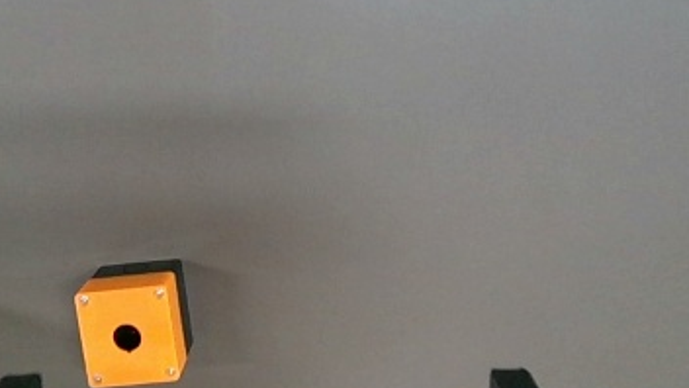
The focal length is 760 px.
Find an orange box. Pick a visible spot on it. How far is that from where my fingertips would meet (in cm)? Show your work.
Where the fingertips would meet: at (268, 383), depth ≈ 16.4 cm
Orange box: at (132, 308), depth ≈ 58.2 cm
Ahead = object depth - fingertip depth = 58.2 - 16.4 = 41.8 cm
Right of the fingertips ≈ -13.2 cm
Down from the fingertips ≈ 9.5 cm
Total distance = √(ahead² + right² + down²) = √(41.8² + (-13.2)² + 9.5²) = 44.9 cm
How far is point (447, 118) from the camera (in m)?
0.620
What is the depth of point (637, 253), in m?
0.633
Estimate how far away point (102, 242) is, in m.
0.639
